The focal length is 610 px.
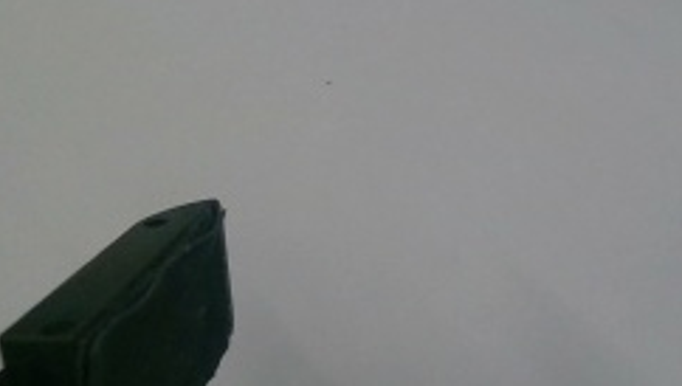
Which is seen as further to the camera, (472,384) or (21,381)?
(472,384)

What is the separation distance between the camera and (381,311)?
0.163 m

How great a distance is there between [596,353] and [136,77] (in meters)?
0.168

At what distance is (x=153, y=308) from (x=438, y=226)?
0.124 metres

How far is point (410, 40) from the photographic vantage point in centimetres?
25.4

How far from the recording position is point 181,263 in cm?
8.0

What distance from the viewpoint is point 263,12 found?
25.2 centimetres

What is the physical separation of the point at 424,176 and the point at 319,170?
3.4 centimetres

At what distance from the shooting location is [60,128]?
193 millimetres

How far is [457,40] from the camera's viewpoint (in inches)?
10.23

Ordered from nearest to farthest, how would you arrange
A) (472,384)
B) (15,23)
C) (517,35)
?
(472,384) → (15,23) → (517,35)

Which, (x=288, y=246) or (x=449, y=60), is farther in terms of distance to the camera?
(x=449, y=60)

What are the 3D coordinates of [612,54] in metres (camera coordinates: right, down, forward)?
(0.128, -0.066, 0.274)

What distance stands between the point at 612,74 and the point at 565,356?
155mm

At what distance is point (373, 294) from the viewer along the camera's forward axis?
167mm

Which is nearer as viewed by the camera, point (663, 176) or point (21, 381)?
point (21, 381)

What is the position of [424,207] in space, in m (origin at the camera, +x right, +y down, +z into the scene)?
(0.026, 0.004, 0.191)

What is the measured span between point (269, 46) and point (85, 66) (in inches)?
2.44

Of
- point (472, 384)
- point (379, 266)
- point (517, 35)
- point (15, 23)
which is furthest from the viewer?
point (517, 35)

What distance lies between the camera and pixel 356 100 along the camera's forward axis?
0.222 metres

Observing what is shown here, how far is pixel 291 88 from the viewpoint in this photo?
22.1 cm

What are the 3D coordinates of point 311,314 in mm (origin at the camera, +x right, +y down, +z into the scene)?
(-7, 31, 160)

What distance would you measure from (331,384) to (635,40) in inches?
9.30
